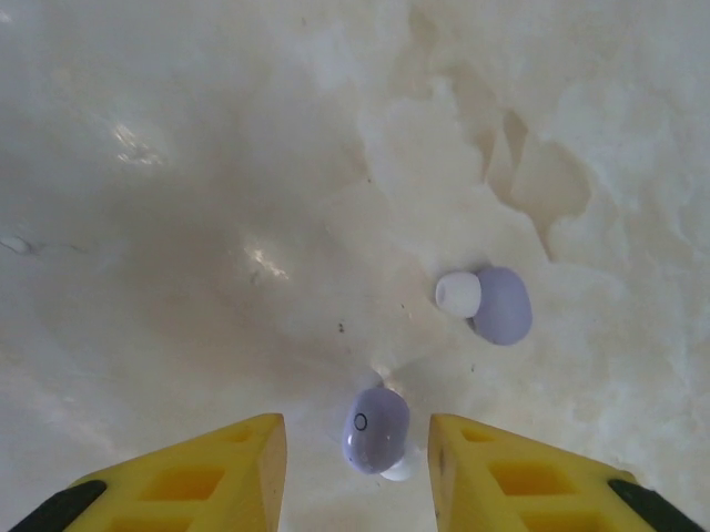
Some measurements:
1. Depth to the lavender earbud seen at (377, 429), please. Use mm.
Approximately 108 mm.
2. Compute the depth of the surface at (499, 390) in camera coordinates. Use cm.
Looks like 13.2 cm.
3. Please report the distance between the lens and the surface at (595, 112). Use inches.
That's 5.0 in.
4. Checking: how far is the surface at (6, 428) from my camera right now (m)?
That's 0.091 m.
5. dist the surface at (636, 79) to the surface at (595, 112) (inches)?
Close to 0.7 in.
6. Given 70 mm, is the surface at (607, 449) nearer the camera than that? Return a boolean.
false
